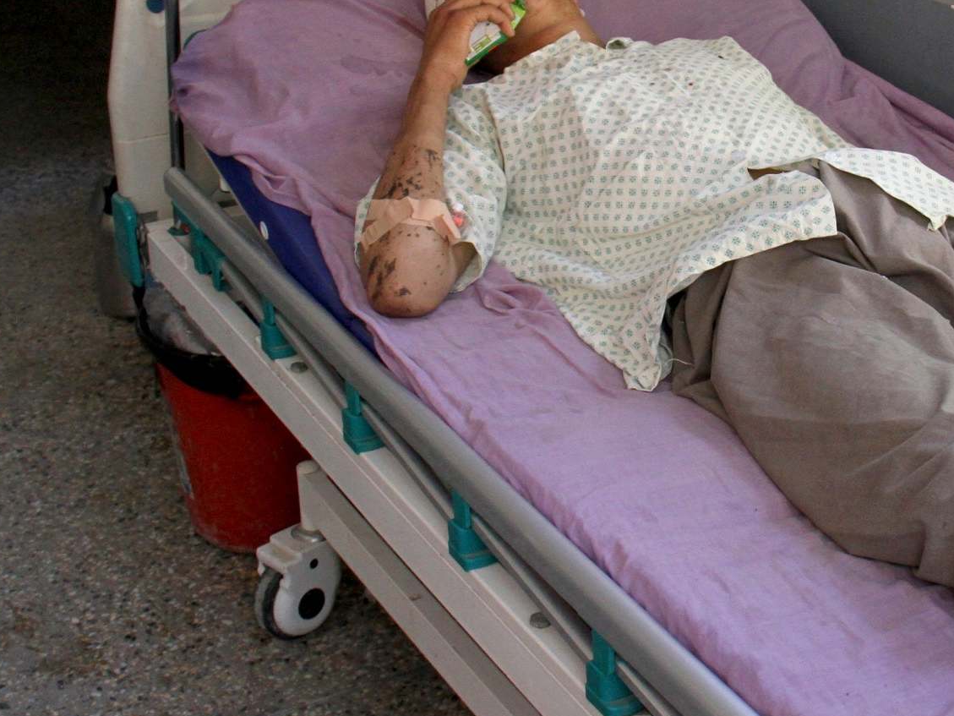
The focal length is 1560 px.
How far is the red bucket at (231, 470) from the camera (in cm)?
230.3
